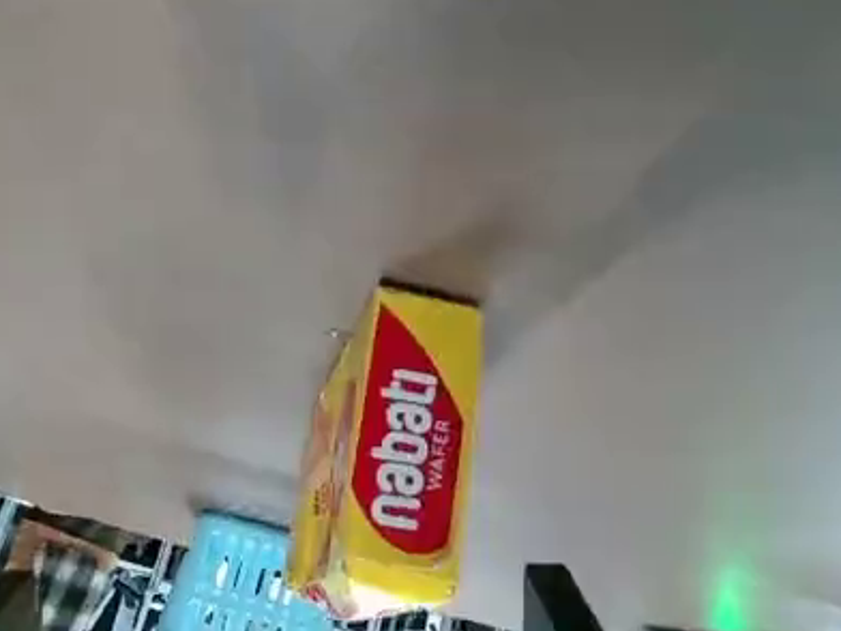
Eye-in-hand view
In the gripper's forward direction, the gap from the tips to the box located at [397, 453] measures 91 mm.
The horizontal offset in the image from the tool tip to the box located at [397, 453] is 27 mm right.
